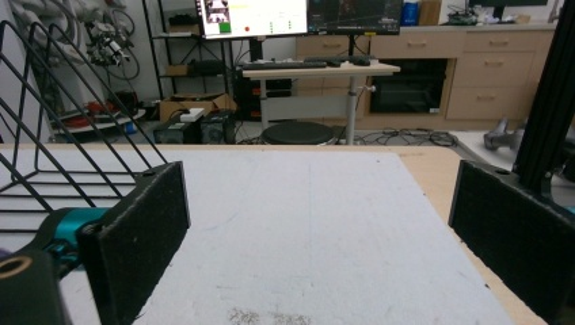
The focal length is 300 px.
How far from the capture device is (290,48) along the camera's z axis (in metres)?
2.90

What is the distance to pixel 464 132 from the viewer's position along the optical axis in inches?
101.23

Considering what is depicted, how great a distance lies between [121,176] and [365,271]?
12.57 inches

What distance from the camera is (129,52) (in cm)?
302.7

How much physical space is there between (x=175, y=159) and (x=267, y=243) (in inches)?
9.47

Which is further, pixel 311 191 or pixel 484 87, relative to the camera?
pixel 484 87

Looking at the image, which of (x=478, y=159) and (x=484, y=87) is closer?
(x=478, y=159)

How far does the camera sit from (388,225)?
0.875ft

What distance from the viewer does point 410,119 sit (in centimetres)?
264.9

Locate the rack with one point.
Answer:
(61, 115)

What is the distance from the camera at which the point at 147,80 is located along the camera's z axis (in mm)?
3272

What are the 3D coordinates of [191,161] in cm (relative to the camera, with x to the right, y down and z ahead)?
(-13.6, 0.0, 41.8)

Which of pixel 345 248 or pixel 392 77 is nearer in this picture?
pixel 345 248

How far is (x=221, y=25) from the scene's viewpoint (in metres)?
1.66

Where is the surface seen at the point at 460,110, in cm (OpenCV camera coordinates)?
(151.0, -45.1, 256.0)

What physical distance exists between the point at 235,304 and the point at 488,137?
2.40 meters

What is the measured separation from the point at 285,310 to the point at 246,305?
0.086 ft

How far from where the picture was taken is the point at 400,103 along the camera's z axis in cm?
264.3
